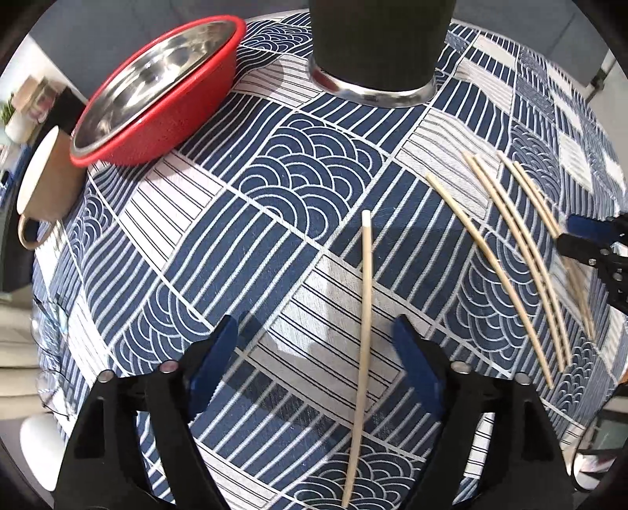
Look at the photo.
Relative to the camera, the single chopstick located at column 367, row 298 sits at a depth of 12 centimeters.
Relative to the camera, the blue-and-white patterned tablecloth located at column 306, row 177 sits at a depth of 14 centimeters.
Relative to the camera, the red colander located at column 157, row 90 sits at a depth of 9 centimeters.
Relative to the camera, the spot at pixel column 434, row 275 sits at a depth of 12 centimeters.
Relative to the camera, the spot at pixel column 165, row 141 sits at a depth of 13 centimeters.
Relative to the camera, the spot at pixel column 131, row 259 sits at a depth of 14 centimeters.
